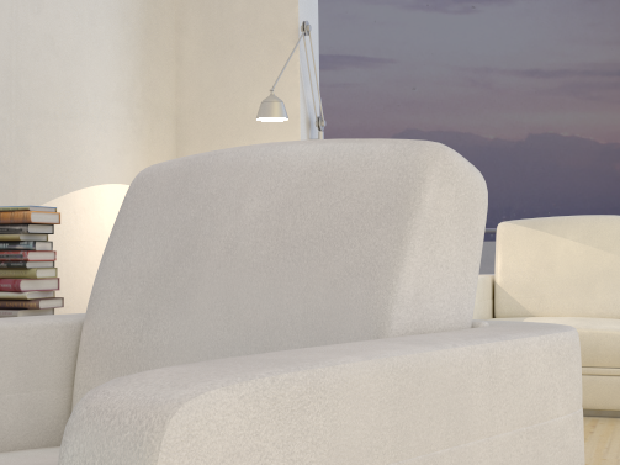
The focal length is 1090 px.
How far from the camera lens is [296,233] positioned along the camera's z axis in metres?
1.59

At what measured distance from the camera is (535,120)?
13.8m

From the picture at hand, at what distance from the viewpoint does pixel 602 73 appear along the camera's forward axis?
557 inches

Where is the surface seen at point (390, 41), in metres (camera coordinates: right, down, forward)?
(0.95, -2.27, 13.02)

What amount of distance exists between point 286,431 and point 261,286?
1.87ft

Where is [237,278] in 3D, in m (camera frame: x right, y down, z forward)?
(-0.11, 0.07, 1.62)

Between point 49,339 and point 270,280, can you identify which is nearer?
point 270,280

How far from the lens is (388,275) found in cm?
147

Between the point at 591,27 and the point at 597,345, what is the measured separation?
10.2m

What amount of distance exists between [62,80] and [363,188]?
3.44m

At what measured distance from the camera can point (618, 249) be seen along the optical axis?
5250mm

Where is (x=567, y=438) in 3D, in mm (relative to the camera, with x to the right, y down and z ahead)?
(340, 273, 1506)

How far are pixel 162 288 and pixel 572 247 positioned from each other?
12.8ft

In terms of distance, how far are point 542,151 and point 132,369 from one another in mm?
12545

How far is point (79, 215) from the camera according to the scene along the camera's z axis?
4870mm

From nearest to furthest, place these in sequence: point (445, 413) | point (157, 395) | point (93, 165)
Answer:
point (157, 395) < point (445, 413) < point (93, 165)

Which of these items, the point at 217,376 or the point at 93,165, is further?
the point at 93,165

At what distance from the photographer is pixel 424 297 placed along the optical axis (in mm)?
1487

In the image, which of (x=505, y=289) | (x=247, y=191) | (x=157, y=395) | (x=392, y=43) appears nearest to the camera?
(x=157, y=395)

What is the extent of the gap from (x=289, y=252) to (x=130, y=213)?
39 centimetres

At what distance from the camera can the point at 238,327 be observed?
1.58 meters

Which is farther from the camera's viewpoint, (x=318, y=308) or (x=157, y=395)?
(x=318, y=308)

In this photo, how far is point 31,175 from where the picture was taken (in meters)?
4.49
